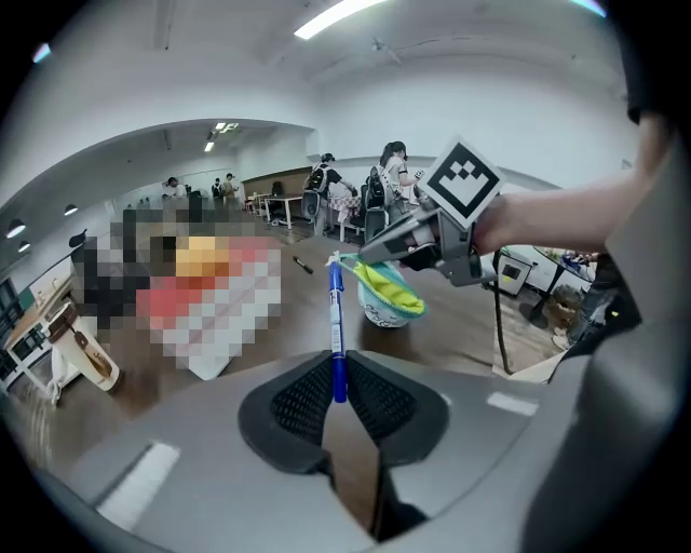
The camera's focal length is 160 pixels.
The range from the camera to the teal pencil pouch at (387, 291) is 0.218 m.
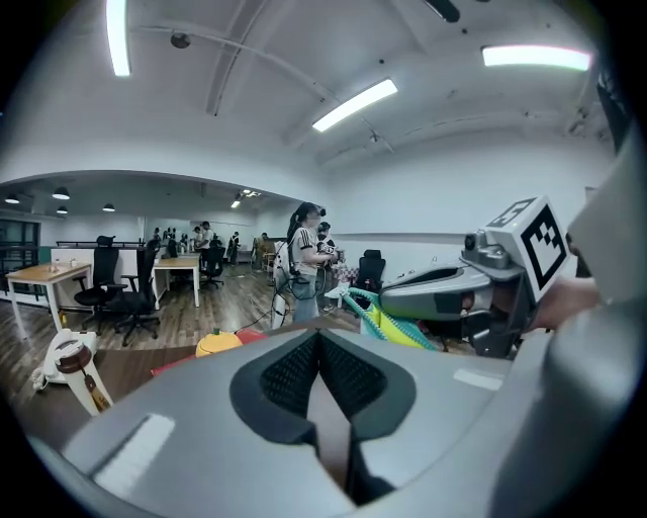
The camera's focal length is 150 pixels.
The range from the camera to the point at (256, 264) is 5.861 m.
